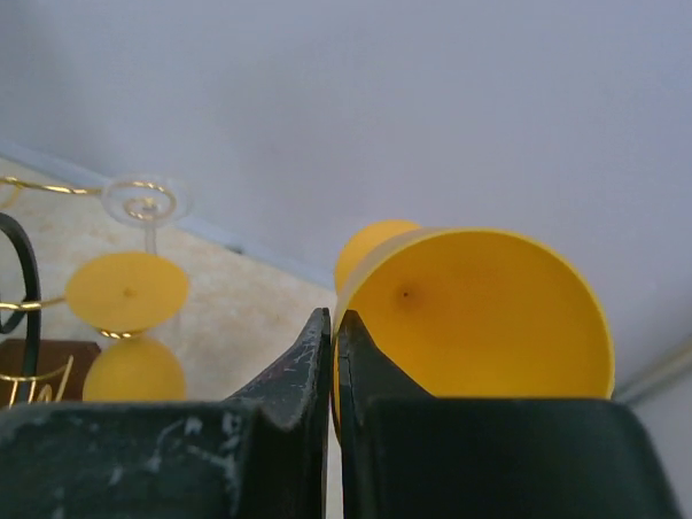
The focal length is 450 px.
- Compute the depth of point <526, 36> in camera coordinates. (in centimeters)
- Depth: 43 centimeters.
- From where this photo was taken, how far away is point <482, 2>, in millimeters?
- About 420 millimeters.
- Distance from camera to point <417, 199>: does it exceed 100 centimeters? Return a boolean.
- False
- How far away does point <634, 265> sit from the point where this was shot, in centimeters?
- The depth is 57 centimeters.
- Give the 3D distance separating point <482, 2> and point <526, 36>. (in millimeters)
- Roughly 53 millimeters.
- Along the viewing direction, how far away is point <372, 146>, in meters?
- 0.55 meters or so.
